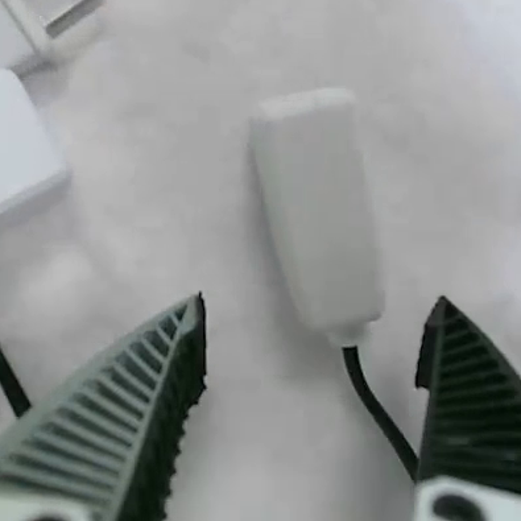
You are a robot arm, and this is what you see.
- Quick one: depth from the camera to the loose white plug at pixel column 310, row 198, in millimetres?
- Roughly 154 mm.
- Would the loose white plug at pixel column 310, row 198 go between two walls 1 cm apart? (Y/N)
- N
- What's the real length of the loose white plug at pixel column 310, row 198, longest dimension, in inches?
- It's about 3 in long.
